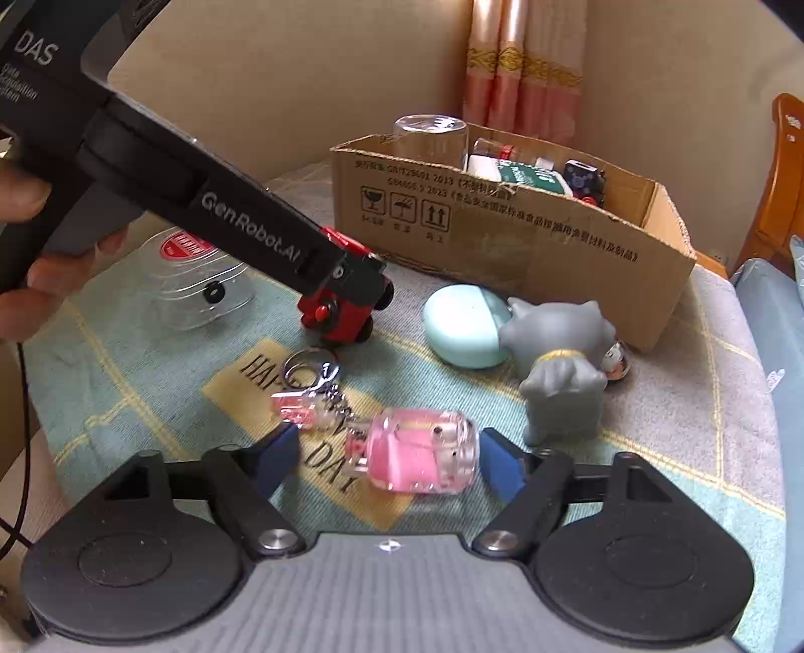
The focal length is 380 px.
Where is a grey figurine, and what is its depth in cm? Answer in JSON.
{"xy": [558, 362], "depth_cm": 14.0}
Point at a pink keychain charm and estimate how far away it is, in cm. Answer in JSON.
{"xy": [420, 452], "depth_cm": 12.4}
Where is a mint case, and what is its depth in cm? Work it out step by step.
Location: (463, 327)
Edges: (423, 321), (498, 330)
Size in pixels = sqrt((498 - 423)**2 + (330 - 321)**2) = 76 px
Real size ~ 4.0 cm
Distance = focal length * real size / size in pixels = 380 * 4.0 / 76 = 20.0 cm
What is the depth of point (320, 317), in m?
0.182
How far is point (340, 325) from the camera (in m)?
0.185
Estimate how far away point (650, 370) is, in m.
0.197
